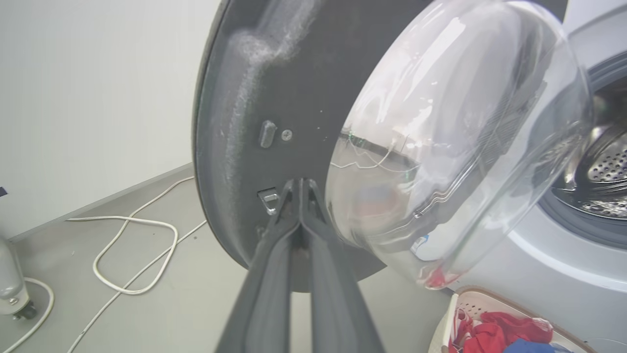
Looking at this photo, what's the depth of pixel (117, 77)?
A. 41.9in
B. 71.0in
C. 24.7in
C
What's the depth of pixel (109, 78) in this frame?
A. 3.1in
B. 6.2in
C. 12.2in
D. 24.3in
D
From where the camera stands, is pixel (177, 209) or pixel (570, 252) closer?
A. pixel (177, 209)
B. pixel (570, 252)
B
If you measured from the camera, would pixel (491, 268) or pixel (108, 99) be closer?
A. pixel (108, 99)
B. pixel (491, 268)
B
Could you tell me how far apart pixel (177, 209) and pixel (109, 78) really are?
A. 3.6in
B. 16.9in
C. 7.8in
B
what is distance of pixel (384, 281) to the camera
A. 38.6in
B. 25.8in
B
